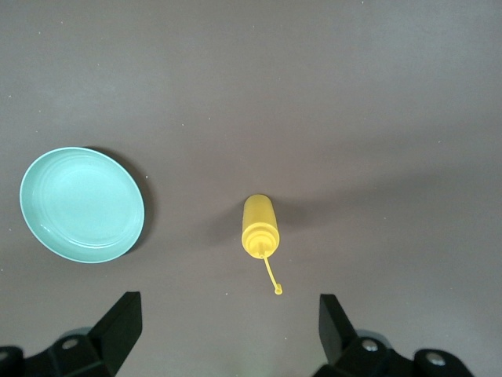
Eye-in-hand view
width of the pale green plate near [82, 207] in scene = 199 mm
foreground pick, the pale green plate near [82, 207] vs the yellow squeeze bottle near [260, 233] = the yellow squeeze bottle
